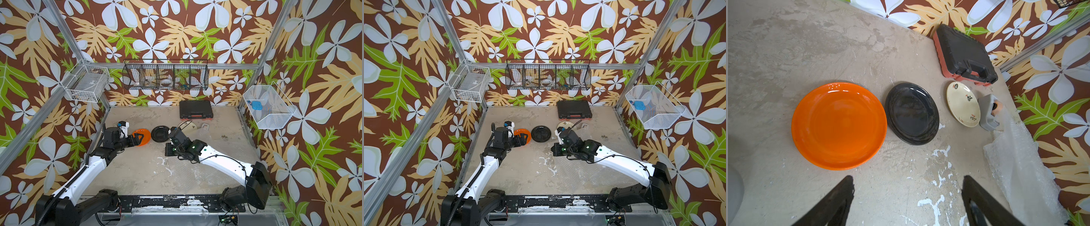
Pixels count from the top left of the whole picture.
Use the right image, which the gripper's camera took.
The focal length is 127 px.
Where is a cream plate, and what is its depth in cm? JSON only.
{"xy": [963, 104], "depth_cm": 44.1}
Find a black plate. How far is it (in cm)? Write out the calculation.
Location: (912, 113)
Edge pixels: (889, 91), (934, 136)
Apparent span = sqrt((934 - 889)^2 + (136 - 91)^2) = 64 px
True span: about 15.0 cm
Distance = focal length * true span / apparent span = 127 * 15.0 / 64 = 29.8 cm
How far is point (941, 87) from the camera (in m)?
0.419
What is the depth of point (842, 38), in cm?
30.3
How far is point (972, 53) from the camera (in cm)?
49.2
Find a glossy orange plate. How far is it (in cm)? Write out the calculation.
Location: (838, 125)
Edge pixels: (839, 82), (839, 170)
Apparent span = 170 - 82 = 88 px
True span: about 14.8 cm
Distance = focal length * true span / apparent span = 127 * 14.8 / 88 = 21.4 cm
